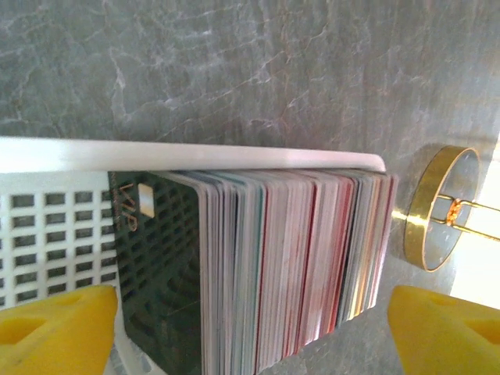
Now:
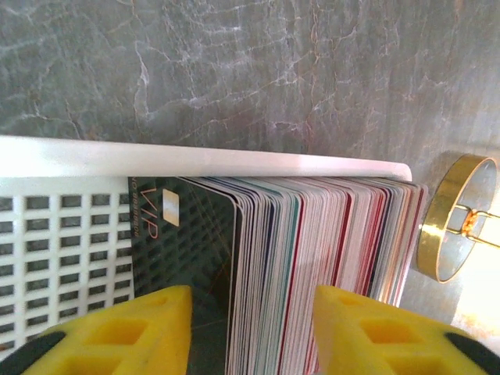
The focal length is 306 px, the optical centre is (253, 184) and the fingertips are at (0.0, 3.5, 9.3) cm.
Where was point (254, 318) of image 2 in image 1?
[227, 299]
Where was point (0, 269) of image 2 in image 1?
out of view
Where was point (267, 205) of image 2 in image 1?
[232, 194]
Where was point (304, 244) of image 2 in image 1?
[272, 230]
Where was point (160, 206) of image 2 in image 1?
[137, 200]
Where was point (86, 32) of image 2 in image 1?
[62, 41]
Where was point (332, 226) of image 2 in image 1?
[300, 214]
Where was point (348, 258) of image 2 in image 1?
[319, 245]
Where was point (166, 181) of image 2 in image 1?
[146, 178]
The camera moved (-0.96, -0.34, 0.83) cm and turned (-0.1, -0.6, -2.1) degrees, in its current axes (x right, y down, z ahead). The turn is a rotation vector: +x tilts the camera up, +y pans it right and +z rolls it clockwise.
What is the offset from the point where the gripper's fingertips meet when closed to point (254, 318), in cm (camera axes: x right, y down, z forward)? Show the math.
Same point in image 1: (227, 299)
Lens distortion: small
Without the rotation = (227, 299) rotated by (0.1, 0.6, 2.1) degrees = (226, 297)
Disparity in x = 226 − 254 = -28 px
Pixels from centre = 226 − 253 = -27 px
Depth = (focal length × move right − pixels from centre × move ahead) / disparity = (306 × (-0.96) − (-27) × 0.83) / (-28) = (-293.76 − (-22.41)) / (-28) = -271.35 / (-28) = 9.7 cm
Right of the camera = (x − centre x) × depth / focal length = (254 − 253) × 9.7 / 306 = 0.0 cm
Down from the camera = (y − centre y) × depth / focal length = (318 − 184) × 9.7 / 306 = 4.2 cm
Offset = (right, down, depth) − fingertips = (0.0, 4.2, 9.7) − (0.0, 3.5, 9.3) = (0.0, 0.7, 0.4) cm
Between the fingers? yes
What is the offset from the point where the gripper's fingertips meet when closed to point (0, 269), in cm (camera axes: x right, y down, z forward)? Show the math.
Same point in image 1: out of view, so can't triangulate
Depth by eye ≈ 9.7 cm
Right of the camera = (x − centre x) × depth / focal length = (0 − 253) × 9.7 / 306 = -8.0 cm
Down from the camera = (y − centre y) × depth / focal length = (269 − 184) × 9.7 / 306 = 2.7 cm
Offset = (right, down, depth) − fingertips = (-8.0, 2.7, 9.7) − (0.0, 3.5, 9.3) = (-8.0, -0.8, 0.4) cm
Between the fingers? no
